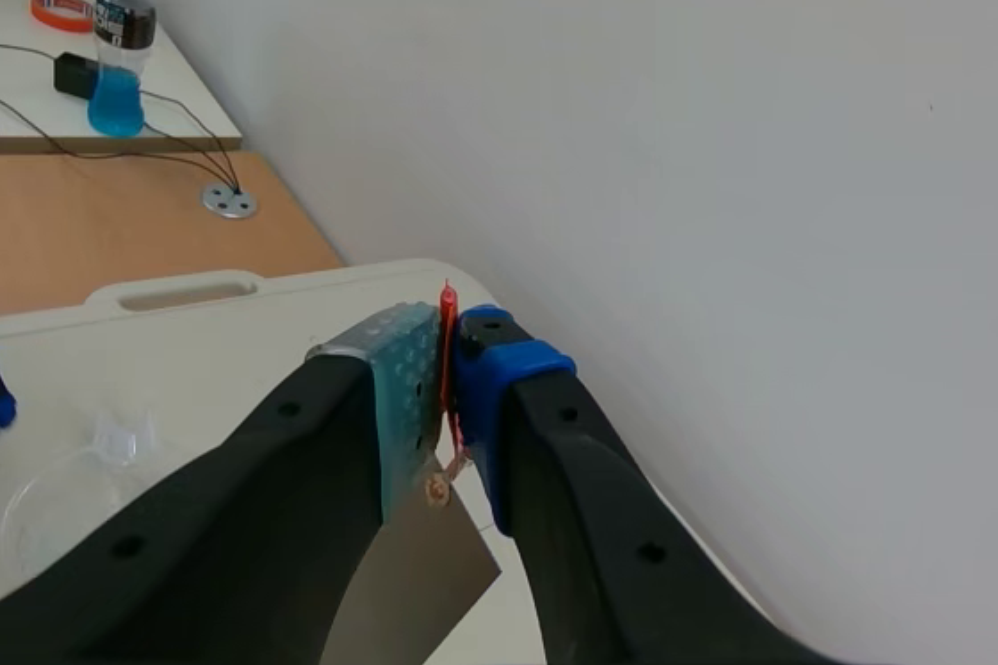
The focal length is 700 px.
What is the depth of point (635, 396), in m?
0.698
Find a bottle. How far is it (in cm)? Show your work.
Pixel: (123, 13)
Endpoints: (97, 49), (149, 52)
Apparent span = √((149 - 97)² + (52 - 49)²) = 52 px
Actual span ≈ 6.4 cm
Distance = focal length · actual span / apparent span = 700 · 6.4 / 52 = 86.2 cm
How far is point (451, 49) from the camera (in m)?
0.768
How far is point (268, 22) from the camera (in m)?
1.004
